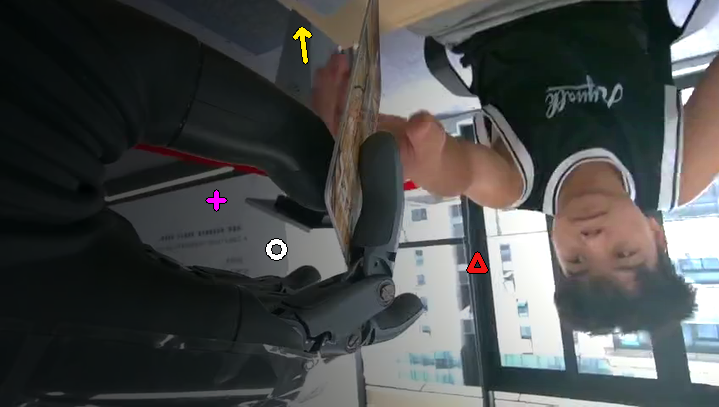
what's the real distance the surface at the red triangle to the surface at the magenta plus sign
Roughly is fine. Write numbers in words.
two hundred sixty-seven centimetres
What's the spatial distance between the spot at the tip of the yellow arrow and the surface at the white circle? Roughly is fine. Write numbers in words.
two hundred thirty-four centimetres
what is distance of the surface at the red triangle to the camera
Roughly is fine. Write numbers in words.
three hundred twenty-two centimetres
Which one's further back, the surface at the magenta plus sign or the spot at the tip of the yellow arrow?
the surface at the magenta plus sign
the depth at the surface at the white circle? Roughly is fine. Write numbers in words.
three hundred forty centimetres
